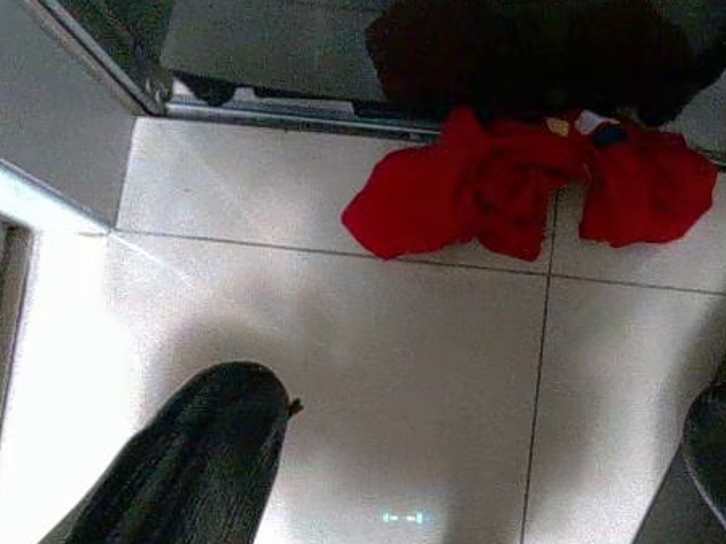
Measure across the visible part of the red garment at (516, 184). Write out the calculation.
Actual size ≈ 35.2 cm
Edges: (370, 181), (712, 189)
Size in the image = √((712 − 370)² + (189 − 181)²) = 342 px
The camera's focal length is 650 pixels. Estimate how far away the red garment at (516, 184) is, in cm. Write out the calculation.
Depth = focal length × actual size ÷ size in the image = 650 × 35.2 ÷ 342 = 66.9 cm
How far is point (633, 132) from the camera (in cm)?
66.2
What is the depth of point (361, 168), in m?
0.70
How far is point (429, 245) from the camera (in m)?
0.66
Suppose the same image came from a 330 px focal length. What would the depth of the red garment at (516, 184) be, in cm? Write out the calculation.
Depth = focal length × actual size ÷ size in the image = 330 × 35.2 ÷ 342 = 34.0 cm
